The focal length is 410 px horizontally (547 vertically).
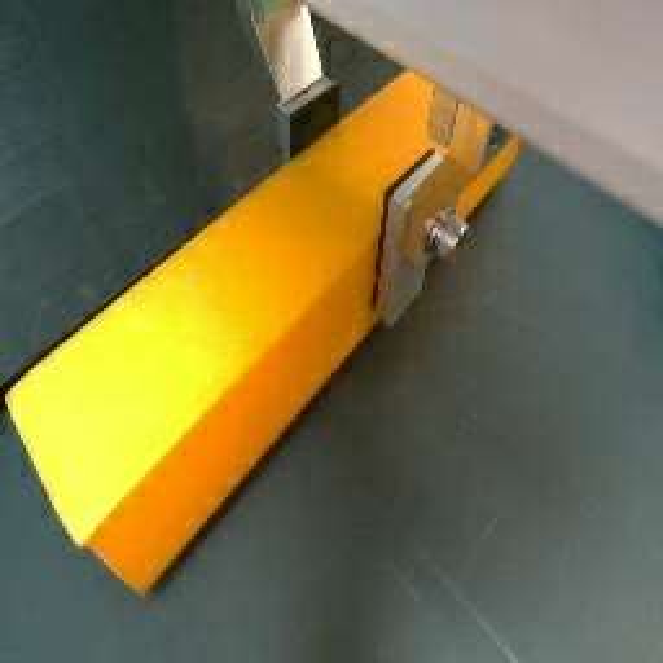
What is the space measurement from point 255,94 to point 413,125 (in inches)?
3.28

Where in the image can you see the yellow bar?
(224, 325)

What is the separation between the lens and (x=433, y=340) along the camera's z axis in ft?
0.512

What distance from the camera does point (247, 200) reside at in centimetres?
12.1

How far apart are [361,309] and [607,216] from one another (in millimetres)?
138

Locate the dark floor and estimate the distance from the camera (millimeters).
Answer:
(493, 493), 127 millimeters

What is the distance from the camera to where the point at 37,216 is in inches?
5.72

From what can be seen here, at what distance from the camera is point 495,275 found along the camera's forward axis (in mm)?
171

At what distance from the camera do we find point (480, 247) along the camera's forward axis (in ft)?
0.588

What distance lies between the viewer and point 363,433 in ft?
0.454

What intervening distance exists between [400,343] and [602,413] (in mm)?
72

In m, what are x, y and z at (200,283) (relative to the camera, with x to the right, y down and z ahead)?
(-0.032, -0.010, 0.107)

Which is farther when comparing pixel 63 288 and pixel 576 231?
pixel 576 231

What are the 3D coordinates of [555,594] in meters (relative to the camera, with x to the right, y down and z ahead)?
(0.065, 0.055, 0.113)

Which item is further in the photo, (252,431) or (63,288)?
(63,288)

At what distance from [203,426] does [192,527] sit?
0.101 feet

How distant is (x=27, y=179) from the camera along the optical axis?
0.472ft

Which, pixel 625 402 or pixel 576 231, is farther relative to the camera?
pixel 576 231

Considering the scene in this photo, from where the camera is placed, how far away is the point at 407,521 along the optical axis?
12.4 cm
